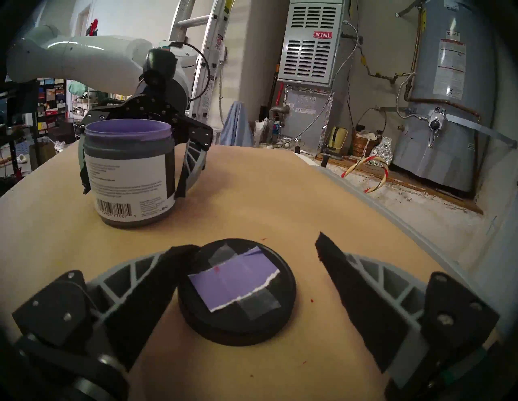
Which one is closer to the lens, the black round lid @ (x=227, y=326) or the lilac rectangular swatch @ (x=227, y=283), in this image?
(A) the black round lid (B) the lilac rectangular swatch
(A) the black round lid
